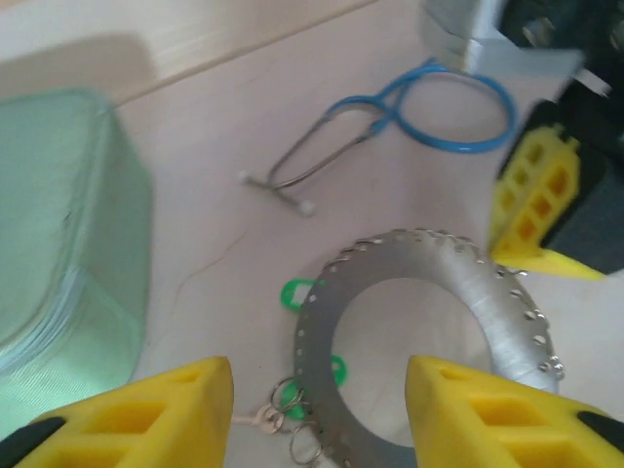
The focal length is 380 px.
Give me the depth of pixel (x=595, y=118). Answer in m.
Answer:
Estimated at 0.125 metres.
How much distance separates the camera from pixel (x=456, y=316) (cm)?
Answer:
Its depth is about 26.1 centimetres.
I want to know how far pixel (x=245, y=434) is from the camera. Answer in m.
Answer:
Its depth is about 0.225 metres.
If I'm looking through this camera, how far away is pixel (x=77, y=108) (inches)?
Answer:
About 11.8 inches from the camera.
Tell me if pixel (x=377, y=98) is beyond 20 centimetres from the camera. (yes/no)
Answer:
yes
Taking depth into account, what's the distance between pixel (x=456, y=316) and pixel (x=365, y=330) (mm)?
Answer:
approx 63 millimetres
